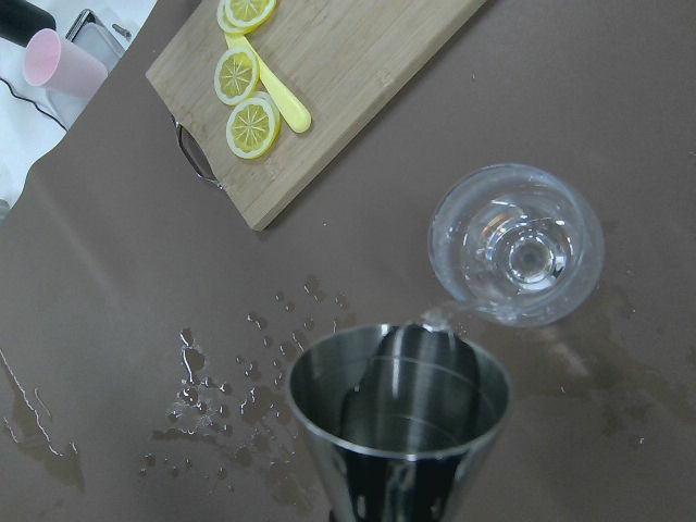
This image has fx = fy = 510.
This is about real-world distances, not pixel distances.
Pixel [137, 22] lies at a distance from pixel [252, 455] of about 65 centimeters.
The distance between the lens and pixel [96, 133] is 62 centimeters.
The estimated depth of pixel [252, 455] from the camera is 49 centimeters.
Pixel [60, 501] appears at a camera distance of 60 centimeters.
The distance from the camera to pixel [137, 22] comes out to 75 centimeters.
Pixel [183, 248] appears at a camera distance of 54 centimeters.
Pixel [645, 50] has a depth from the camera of 36 centimeters.
